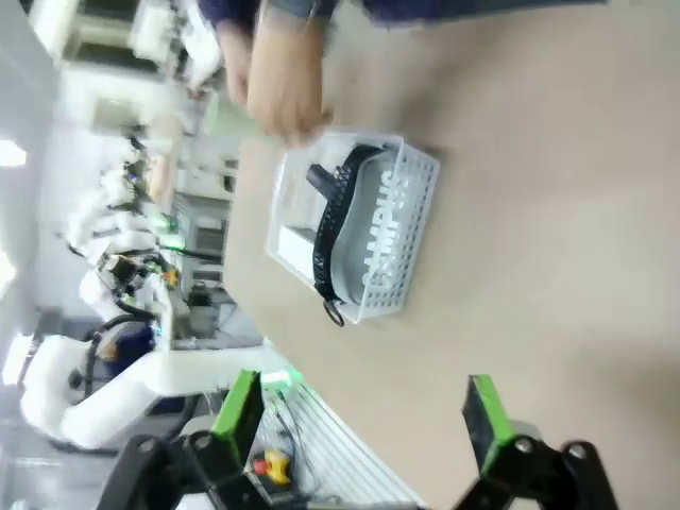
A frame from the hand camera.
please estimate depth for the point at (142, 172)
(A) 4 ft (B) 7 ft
B
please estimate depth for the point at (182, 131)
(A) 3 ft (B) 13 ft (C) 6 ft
C
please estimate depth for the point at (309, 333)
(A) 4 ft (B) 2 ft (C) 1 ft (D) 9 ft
B
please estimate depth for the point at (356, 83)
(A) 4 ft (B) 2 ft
B
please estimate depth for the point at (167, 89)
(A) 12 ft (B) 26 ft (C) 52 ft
A
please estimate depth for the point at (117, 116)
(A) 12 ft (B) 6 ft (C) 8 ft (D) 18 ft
A
